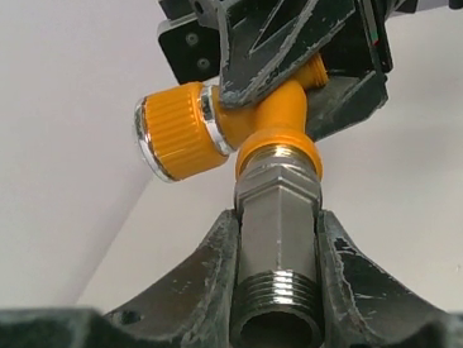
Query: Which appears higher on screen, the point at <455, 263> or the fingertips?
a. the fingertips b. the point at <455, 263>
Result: a
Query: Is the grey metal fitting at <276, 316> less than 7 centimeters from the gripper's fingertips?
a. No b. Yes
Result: b
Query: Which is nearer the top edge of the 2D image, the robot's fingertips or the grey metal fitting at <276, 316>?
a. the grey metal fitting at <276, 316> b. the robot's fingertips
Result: b
